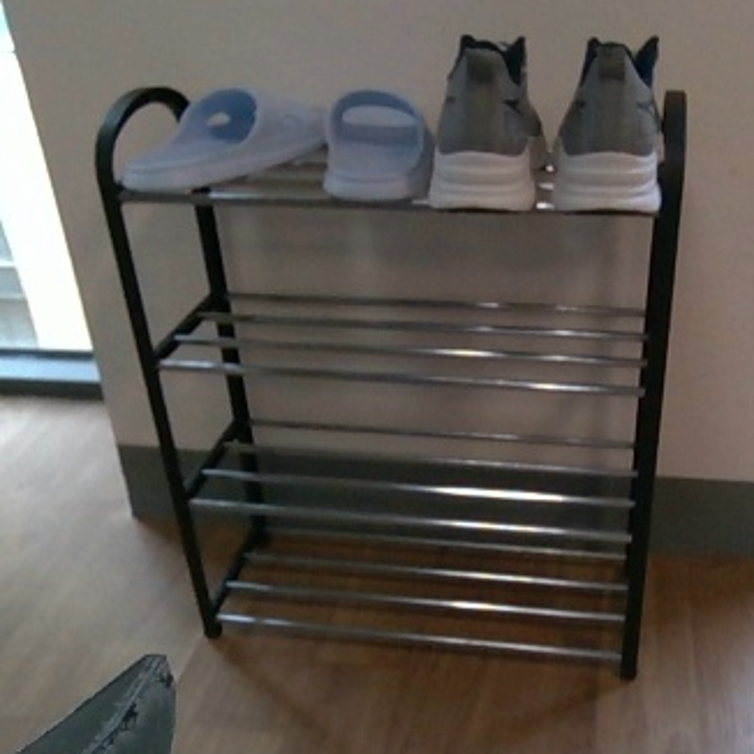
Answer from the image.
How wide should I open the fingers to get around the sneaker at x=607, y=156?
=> 3.0 inches
